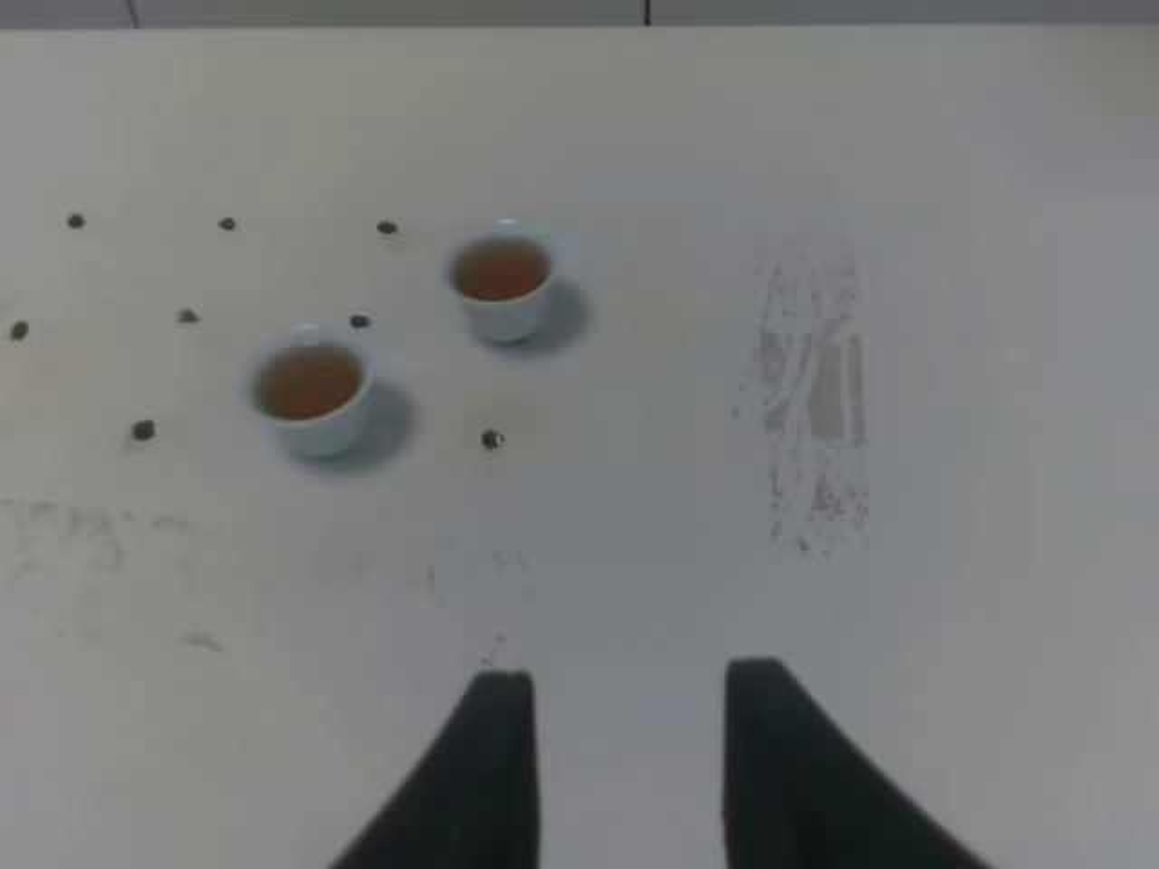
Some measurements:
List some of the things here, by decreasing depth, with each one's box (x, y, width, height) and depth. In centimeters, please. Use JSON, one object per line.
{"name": "small white cup", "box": [444, 221, 114, 123], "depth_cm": 49.5}
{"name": "small white cup", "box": [246, 324, 127, 134], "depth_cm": 45.7}

